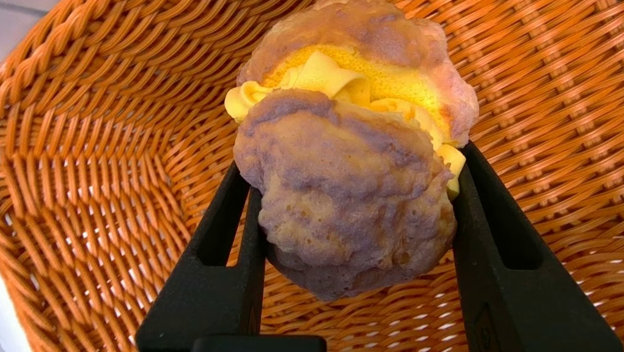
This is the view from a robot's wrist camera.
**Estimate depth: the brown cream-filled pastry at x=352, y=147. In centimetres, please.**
Close to 8.8 centimetres.

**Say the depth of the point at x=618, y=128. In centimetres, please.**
The depth is 14.6 centimetres.

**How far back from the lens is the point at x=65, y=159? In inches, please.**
Somewhere near 7.8 inches.

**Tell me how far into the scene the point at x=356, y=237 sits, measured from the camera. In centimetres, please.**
Its depth is about 9.1 centimetres.

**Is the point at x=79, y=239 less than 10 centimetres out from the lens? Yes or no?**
No

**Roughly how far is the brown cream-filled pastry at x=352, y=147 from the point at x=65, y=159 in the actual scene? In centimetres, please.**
About 17.2 centimetres, straight-line.

